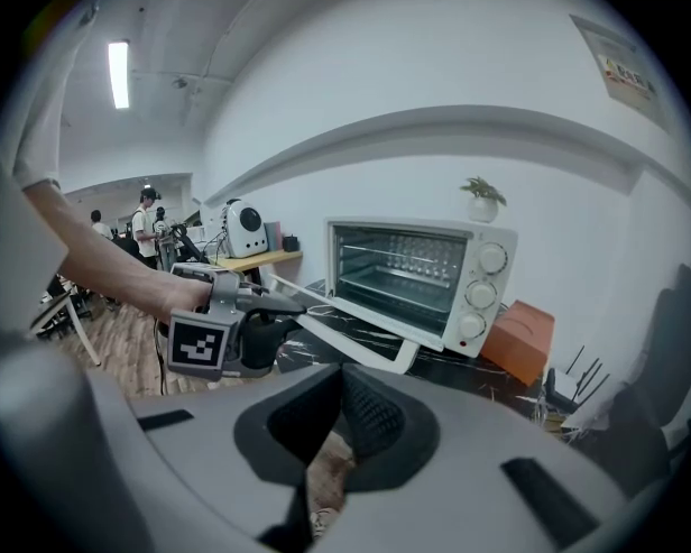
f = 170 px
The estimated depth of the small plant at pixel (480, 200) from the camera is 233 millimeters.
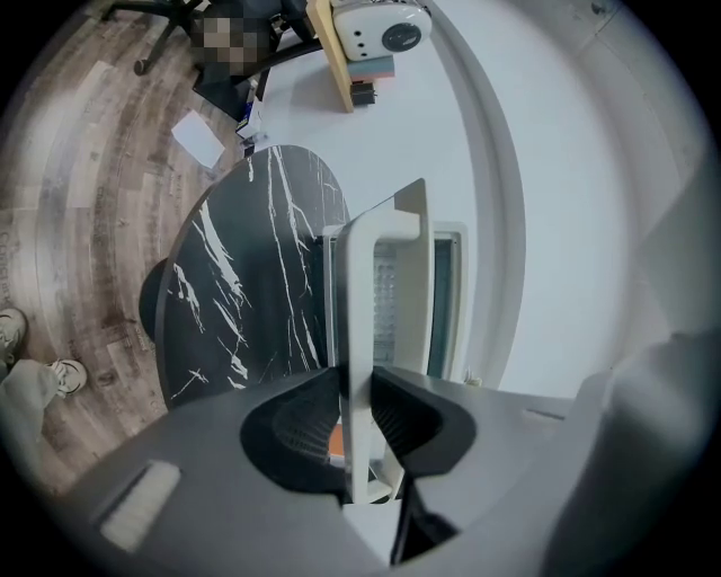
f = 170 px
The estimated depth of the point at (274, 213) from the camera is 186 millimeters.
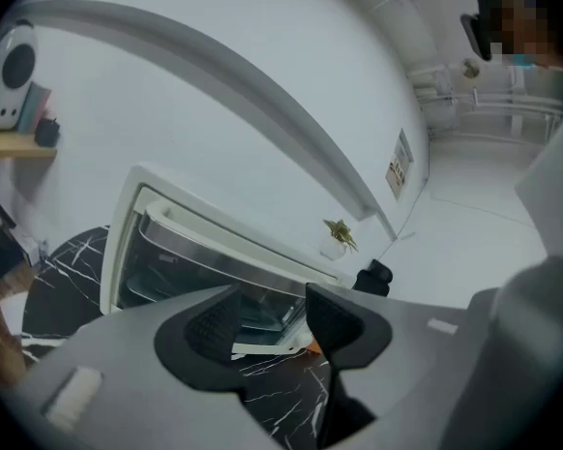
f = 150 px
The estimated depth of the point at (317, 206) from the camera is 922 millimeters.
